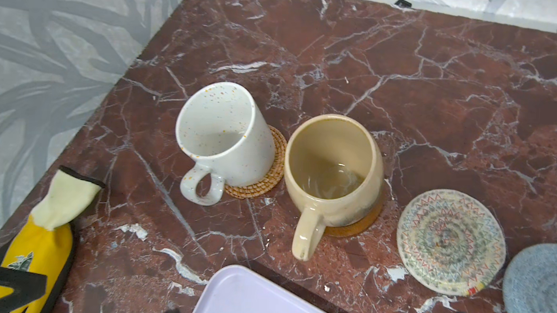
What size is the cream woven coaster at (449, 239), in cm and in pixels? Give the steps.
Real span ≈ 10.7 cm
Edges: (418, 282), (480, 202)
Span in pixels = √((480 − 418)² + (282 − 202)²) = 101 px
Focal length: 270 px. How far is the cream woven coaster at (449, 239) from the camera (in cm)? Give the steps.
Depth = focal length × real span / span in pixels = 270 × 10.7 / 101 = 28.6 cm
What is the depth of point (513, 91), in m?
0.346
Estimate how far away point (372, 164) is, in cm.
23.8
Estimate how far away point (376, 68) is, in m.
0.397
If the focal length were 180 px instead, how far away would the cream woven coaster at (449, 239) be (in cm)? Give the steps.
Depth = focal length × real span / span in pixels = 180 × 10.7 / 101 = 19.1 cm
